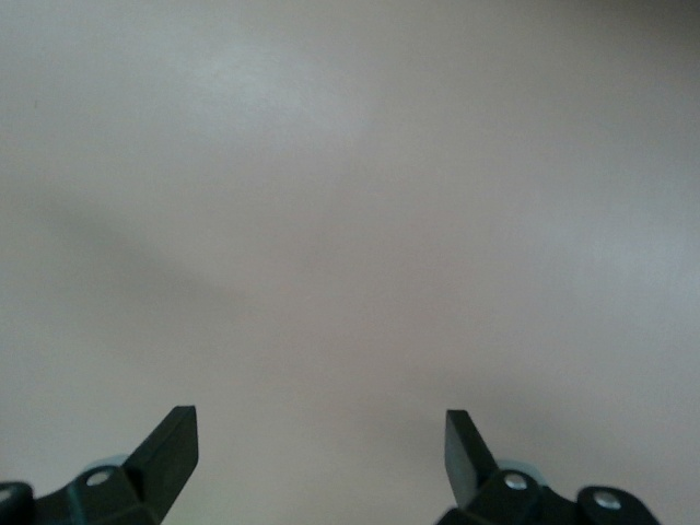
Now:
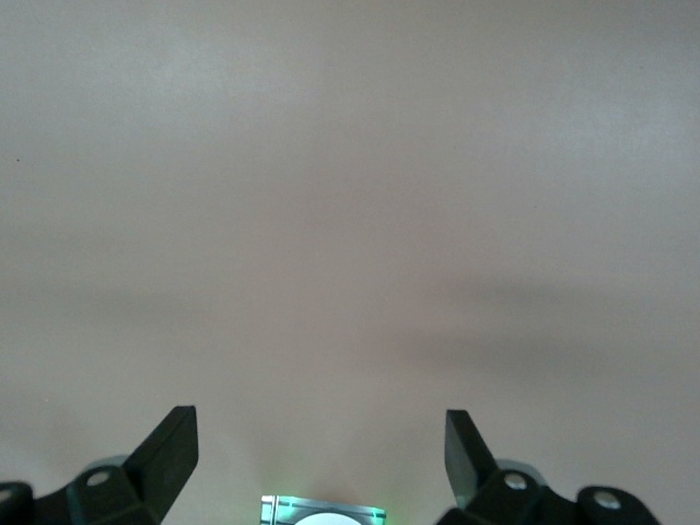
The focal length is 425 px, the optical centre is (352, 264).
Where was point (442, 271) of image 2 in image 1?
[438, 360]
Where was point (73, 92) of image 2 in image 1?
[116, 56]
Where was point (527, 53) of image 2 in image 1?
[596, 154]
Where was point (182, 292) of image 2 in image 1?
[151, 292]
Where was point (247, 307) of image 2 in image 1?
[214, 331]
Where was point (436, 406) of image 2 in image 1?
[387, 512]
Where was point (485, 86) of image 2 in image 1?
[541, 176]
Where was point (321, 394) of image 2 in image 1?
[262, 454]
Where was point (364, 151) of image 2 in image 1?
[392, 204]
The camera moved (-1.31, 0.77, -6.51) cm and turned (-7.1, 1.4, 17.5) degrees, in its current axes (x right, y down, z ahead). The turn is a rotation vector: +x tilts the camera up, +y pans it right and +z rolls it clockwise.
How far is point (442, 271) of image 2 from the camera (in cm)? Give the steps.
Match in image 1: (438, 360)
Lens distortion: small
With the camera's turn undone = (438, 360) rotated by (7.1, -1.4, -17.5) degrees = (443, 278)
Parallax in y = 278 - 271 = 7 px, too small to triangulate
Estimated depth ≈ 56.7 cm
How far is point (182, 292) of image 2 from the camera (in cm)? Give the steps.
Match in image 1: (151, 292)
Lens distortion: small
With the camera's turn undone = (151, 292) rotated by (7.1, -1.4, -17.5) degrees = (150, 301)
Parallax in x = 150 - 182 = -32 px
Pixels from centre = 150 - 352 = -202 px
Depth = (focal length · move right - pixels from centre · move ahead) / parallax = (425 · (-1.31) - (-202) · (-6.51)) / (-32) = (-556.75 - 1315.02) / (-32) = -1871.77 / (-32) = 58.5 cm
